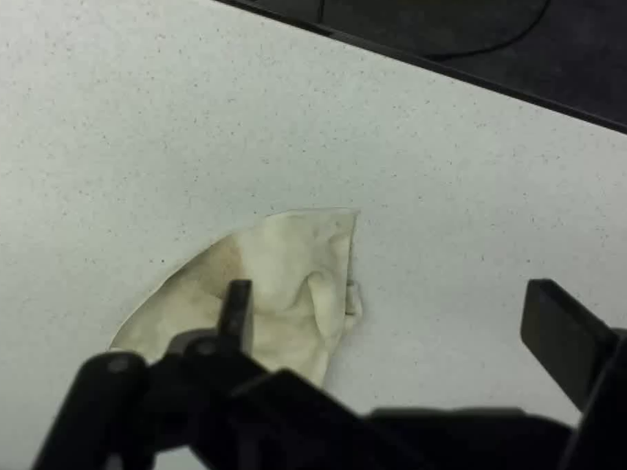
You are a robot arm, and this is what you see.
Find the distance between the spot at pixel (498, 319) and the camera. Report lengths in m. Reply in plain English.
Answer:
I'd estimate 0.563 m.
Find the distance between the spot at pixel (502, 19) and the camera. Report lengths in m. Reply in plain English.
Answer:
I'd estimate 1.201 m.
Find the distance between the spot at pixel (261, 345) and the camera. Report lengths in m. Reply in plain English.
Answer:
I'd estimate 0.557 m.
Find the distance between the spot at pixel (62, 306) and the camera. Report lengths in m. Reply in plain English.
Answer:
I'd estimate 0.520 m.
Find the distance between the spot at pixel (21, 203) and the camera. Report lengths in m. Reply in plain English.
Answer:
I'd estimate 0.467 m.
Find the distance between the spot at pixel (219, 62) and the camera. Report lengths in m. Reply in plain English.
Answer:
I'd estimate 0.425 m.
How far is the spot at pixel (21, 203) located from the spot at pixel (62, 306) in m? Reply in plain English.
Answer:
It's about 0.119 m.
Kindly provide the distance between the spot at pixel (347, 375) and the spot at pixel (219, 62). Report lengths in m. Reply in plain English.
Answer:
It comes to 0.366 m.
